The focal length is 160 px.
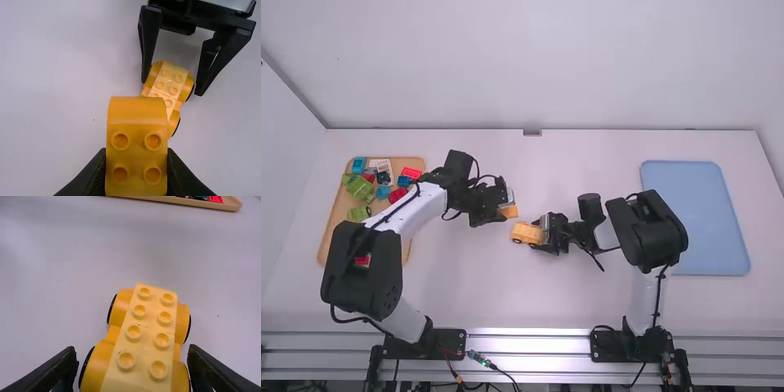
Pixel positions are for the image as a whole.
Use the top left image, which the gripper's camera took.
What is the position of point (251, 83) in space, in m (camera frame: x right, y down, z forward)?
(0.166, -0.023, 0.223)

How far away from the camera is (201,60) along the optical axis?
0.20 metres

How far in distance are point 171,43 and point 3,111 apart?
0.26m

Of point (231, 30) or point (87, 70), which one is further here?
point (87, 70)

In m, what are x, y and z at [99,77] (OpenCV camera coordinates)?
(-0.048, -0.031, 0.225)

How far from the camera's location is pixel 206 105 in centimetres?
21.6

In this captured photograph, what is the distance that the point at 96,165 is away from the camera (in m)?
0.07

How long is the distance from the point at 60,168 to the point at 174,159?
174mm

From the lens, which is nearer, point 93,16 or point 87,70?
point 87,70

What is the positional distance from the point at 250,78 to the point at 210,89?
0.06 meters

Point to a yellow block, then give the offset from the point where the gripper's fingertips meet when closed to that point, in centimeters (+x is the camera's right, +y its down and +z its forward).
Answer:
(136, 139), offset (0.1, -1.4, -1.1)

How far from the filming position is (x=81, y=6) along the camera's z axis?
25.4cm

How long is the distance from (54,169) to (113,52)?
0.578 ft

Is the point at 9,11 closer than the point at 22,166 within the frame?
No

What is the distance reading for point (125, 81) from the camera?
224 millimetres

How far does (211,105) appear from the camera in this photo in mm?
216

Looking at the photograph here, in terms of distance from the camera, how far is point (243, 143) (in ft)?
0.67

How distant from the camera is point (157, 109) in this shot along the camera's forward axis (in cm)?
9.0
